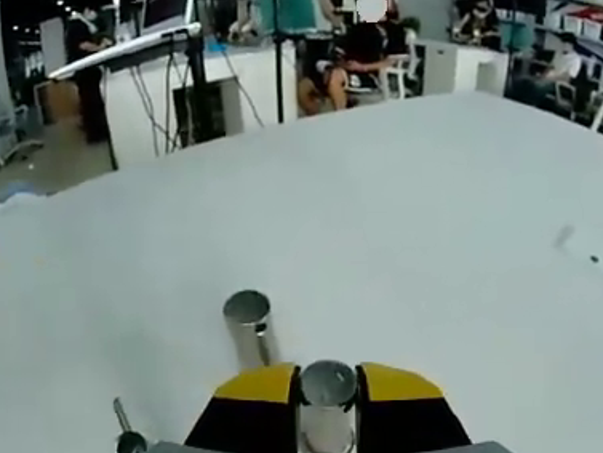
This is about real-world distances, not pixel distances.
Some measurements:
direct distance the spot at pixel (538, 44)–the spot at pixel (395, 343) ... 546 cm
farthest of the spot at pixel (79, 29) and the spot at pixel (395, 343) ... The spot at pixel (79, 29)
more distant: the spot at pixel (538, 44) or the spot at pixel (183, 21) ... The spot at pixel (538, 44)
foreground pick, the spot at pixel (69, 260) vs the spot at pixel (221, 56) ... The spot at pixel (69, 260)
